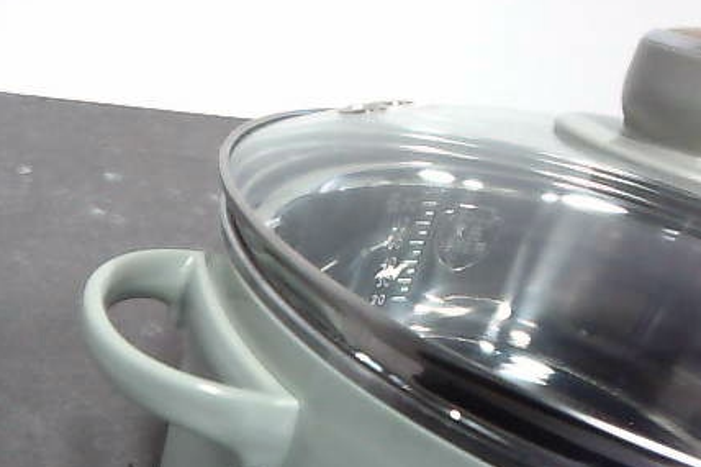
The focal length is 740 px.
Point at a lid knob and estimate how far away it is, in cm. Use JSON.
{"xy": [690, 79], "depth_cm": 17.6}
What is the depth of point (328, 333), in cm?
15.8
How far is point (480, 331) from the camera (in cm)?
32.4
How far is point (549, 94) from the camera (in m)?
0.818
